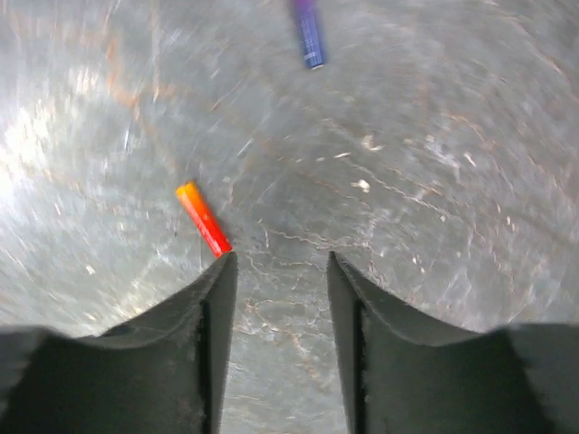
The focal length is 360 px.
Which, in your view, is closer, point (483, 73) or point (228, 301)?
point (228, 301)

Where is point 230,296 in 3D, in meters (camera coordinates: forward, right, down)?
(0.131, -0.021, 0.029)

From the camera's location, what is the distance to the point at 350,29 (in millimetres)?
191

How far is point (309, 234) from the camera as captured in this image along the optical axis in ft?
0.69

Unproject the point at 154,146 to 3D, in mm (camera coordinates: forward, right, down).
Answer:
(177, -67, -35)

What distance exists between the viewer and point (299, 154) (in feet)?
0.65

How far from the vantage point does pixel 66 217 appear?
0.17 metres

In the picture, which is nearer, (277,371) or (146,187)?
(146,187)

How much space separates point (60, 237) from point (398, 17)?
211mm

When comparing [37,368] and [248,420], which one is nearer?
[37,368]

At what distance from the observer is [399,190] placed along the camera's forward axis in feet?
0.73

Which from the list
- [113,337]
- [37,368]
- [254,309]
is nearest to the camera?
[37,368]

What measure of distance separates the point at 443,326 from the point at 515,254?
0.739 ft

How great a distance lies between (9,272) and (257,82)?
0.15 meters

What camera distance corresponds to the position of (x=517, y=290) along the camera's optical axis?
0.880 ft

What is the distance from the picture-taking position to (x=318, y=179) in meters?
0.20

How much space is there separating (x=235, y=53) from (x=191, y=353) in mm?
150

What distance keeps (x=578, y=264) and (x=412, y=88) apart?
204mm

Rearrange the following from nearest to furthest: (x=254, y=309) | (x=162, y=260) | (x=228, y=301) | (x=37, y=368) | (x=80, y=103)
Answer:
(x=37, y=368)
(x=228, y=301)
(x=80, y=103)
(x=162, y=260)
(x=254, y=309)

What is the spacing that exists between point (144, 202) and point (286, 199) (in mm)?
75

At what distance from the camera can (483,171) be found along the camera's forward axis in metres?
0.24

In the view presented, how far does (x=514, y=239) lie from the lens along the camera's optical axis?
25.6 cm

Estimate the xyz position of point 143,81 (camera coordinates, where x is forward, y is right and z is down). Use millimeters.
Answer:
(169, -70, -65)
